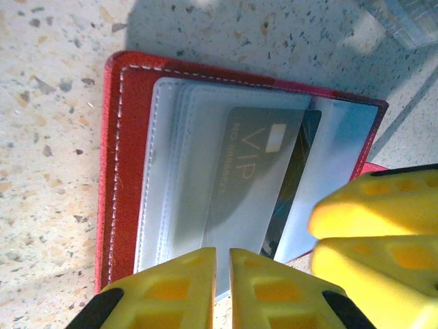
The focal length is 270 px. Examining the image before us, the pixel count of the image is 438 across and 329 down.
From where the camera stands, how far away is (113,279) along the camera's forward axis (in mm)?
84

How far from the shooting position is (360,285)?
81mm

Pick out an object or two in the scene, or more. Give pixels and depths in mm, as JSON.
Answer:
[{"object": "grey VIP card", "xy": [253, 171], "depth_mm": 98}]

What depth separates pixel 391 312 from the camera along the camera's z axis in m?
0.07

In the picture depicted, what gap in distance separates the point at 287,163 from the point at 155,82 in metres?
0.07

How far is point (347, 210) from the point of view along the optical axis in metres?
0.11

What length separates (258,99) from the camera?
0.280 ft

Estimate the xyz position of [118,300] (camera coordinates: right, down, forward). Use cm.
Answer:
(-2.2, 3.0, 5.9)

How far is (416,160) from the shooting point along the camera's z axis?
0.899ft

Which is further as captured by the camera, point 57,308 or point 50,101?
point 57,308

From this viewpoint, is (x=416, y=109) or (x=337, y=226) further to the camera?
(x=416, y=109)

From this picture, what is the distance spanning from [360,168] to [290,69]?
98mm

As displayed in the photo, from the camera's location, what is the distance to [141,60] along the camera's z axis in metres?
0.06

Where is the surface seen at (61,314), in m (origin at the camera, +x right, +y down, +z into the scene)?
(-0.052, 0.050, 0.087)

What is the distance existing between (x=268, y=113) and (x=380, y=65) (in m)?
0.10

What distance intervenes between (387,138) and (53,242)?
0.22 metres

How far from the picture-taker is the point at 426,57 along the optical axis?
17.7cm

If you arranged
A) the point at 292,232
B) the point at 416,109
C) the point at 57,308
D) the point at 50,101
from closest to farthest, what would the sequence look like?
the point at 50,101, the point at 57,308, the point at 292,232, the point at 416,109
